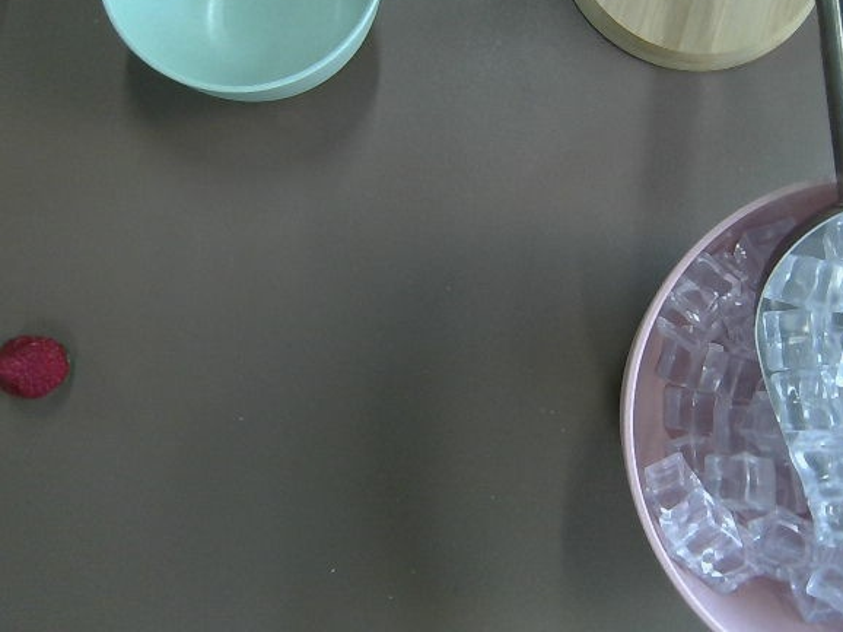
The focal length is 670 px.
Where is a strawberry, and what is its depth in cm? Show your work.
Position in the image: (34, 362)
Edges: (35, 336), (35, 397)
Span in pixels = 397 - 336 = 61 px
Physical span ≈ 3.0 cm
Depth = focal length · physical span / span in pixels = 670 · 3.0 / 61 = 33.0 cm
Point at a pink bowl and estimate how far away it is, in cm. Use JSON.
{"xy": [756, 606], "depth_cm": 29.0}
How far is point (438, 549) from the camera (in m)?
0.340
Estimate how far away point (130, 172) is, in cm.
35.9
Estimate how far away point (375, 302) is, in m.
0.354
